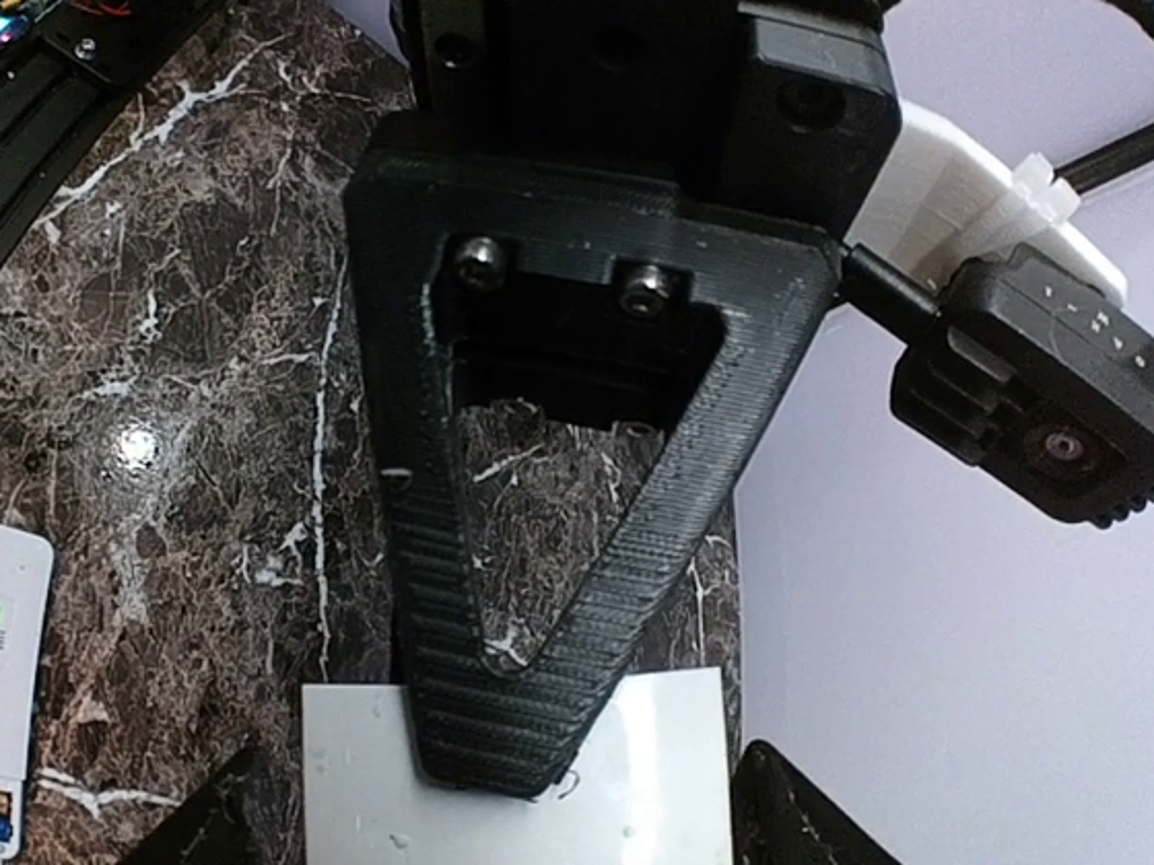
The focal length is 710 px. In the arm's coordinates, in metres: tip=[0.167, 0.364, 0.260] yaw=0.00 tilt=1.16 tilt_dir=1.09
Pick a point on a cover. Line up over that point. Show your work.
Cover: pixel (656, 816)
Going straight down, the gripper lands at: (504, 784)
Offset right in the image ≈ -0.001 m
Offset up in the image ≈ -0.005 m
Image right, in the arm's axes = (cos(yaw), sin(yaw)) = (cos(0.00), sin(0.00)) = (1.000, 0.000)
Image up, in the arm's axes = (-sin(yaw), cos(yaw)) = (0.000, 1.000)
Move = offset right × image right + offset up × image up = -0.001 × (1.000, 0.000) + (-0.005) × (0.000, 1.000) = (-0.001, -0.005) m
Goal = tip + move = (0.167, 0.364) + (-0.001, -0.005) = (0.166, 0.359) m
Distance to move = √((-0.001)² + (-0.005)²) = 0.005 m
Already lined up (within 0.02 m)? 0.005 < 0.02, so yes
